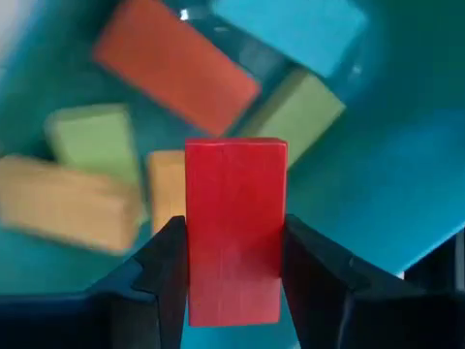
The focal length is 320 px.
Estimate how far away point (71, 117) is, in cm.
12.8
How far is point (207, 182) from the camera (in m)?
0.090
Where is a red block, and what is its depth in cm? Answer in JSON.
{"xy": [235, 228], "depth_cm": 9.3}
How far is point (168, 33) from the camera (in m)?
0.116
